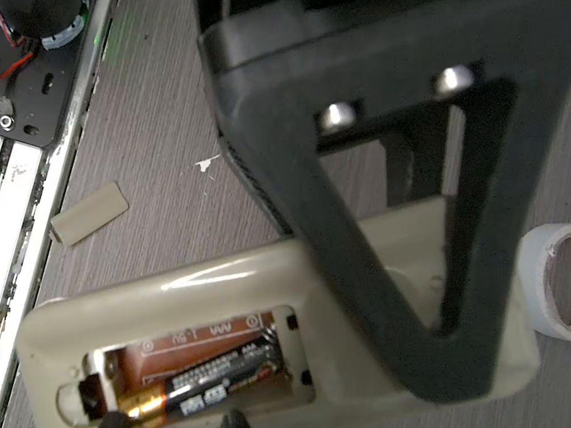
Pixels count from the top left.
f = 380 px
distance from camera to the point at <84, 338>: 8.9 cm
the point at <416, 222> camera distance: 10.5 cm
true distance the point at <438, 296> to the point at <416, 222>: 1.7 cm
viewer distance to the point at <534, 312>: 38.7 cm
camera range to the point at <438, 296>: 10.2 cm
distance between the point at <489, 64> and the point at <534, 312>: 36.0 cm
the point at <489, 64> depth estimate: 8.1 cm
